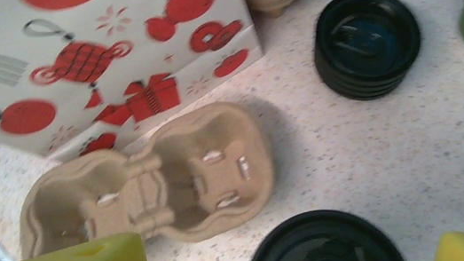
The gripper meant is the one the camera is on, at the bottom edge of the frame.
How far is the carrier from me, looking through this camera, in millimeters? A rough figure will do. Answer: Approximately 283 millimeters
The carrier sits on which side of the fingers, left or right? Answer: Left
